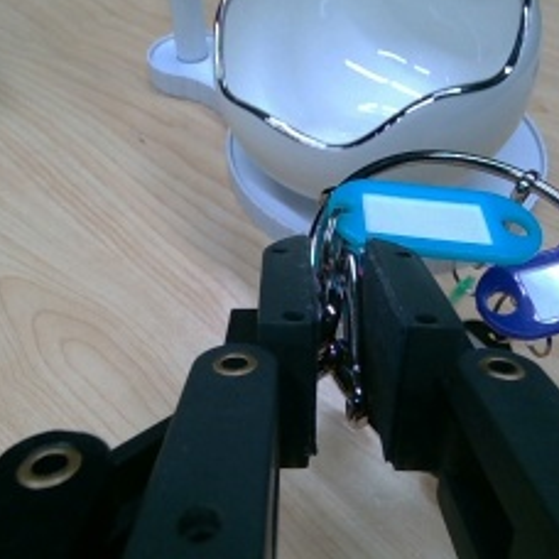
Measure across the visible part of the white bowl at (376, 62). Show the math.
Actual size ≈ 12.3 cm
Edge pixels: (216, 83), (530, 83)
Apparent size = 530 - 216 = 314 px
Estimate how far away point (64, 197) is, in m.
0.281
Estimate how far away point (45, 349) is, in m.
0.223
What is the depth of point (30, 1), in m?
0.425
